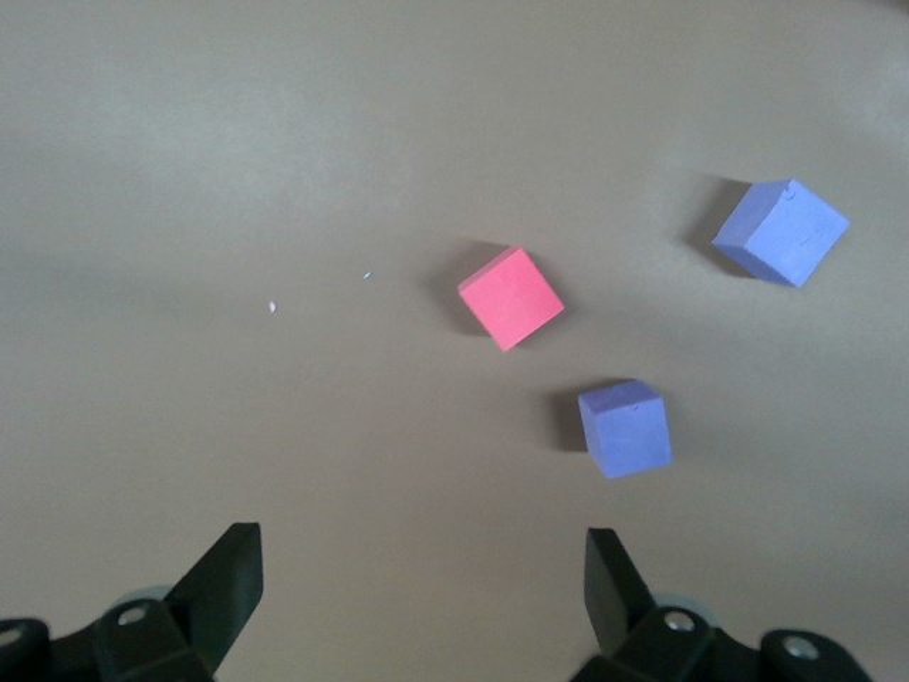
Operator: Right or left: which way to slide the gripper toward the red foam cube at 509,297?
(A) right (B) left
Robot: (A)
Operator: For alignment with the purple block at 781,230, is a rightward move of the end effector required?
(A) No (B) Yes
Robot: (B)
Operator: Along the gripper's forward direction, how far do the fingertips have left to the red foam cube at 509,297?
(A) 15.1 centimetres (B) 27.7 centimetres
Robot: (B)
